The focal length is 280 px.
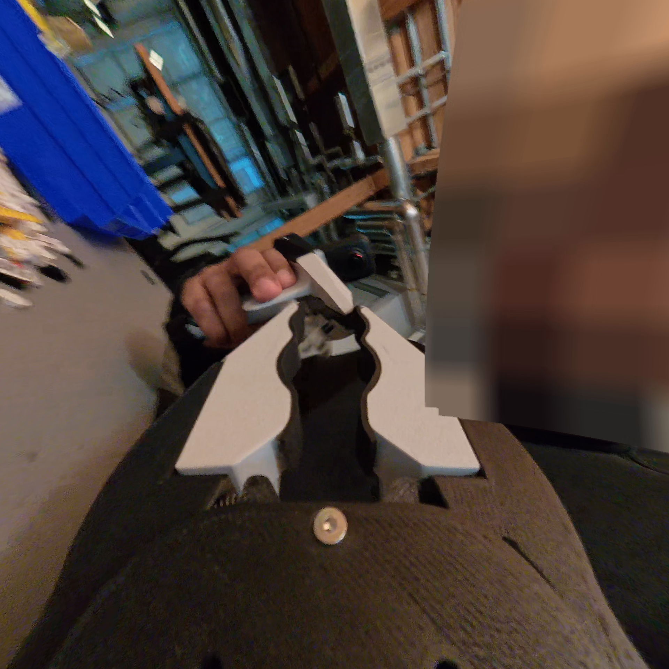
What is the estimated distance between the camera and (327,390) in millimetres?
350

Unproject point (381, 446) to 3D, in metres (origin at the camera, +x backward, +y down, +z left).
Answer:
(-0.072, 0.029, -0.012)

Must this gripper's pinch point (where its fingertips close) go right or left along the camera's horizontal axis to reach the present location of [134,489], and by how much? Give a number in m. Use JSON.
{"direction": "left", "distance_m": 0.042}

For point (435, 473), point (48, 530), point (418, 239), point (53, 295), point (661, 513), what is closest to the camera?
point (435, 473)

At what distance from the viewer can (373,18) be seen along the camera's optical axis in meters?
2.109

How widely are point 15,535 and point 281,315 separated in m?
0.127

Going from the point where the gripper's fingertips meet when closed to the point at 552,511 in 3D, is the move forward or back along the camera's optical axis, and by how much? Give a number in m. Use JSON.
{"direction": "back", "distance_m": 0.097}

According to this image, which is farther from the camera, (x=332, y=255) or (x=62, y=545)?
(x=332, y=255)

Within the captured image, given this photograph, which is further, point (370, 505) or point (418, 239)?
point (418, 239)

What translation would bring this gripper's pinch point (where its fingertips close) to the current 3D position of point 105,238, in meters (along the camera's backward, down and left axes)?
(-0.281, -0.133, 0.353)

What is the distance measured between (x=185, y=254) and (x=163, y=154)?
12.433 feet

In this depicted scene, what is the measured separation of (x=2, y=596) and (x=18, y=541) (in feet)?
0.057

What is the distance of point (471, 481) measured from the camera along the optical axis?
6.1 centimetres

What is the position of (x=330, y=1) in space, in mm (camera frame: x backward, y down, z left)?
(-2105, -2494, 27)

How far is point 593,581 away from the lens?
0.157 feet

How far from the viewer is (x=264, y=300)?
175 mm

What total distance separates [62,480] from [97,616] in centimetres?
13.5

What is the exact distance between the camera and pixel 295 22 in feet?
10.896

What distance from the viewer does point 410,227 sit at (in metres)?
2.703

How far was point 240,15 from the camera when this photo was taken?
3.581 metres

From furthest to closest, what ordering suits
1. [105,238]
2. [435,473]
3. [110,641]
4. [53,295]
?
[105,238], [53,295], [435,473], [110,641]

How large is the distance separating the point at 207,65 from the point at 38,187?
6.499 m

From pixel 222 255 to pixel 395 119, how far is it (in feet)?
10.871

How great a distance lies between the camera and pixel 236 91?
4843 millimetres

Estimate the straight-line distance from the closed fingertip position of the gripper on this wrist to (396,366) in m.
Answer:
0.067

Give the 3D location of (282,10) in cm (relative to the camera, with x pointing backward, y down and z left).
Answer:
(-338.6, -391.1, 62.8)
